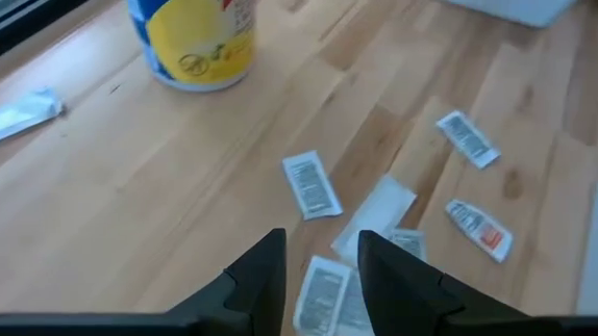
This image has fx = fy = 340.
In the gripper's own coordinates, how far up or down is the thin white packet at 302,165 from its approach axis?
down: 2.7 centimeters

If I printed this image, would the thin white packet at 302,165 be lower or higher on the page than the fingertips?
higher

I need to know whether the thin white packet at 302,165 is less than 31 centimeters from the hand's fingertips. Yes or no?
yes

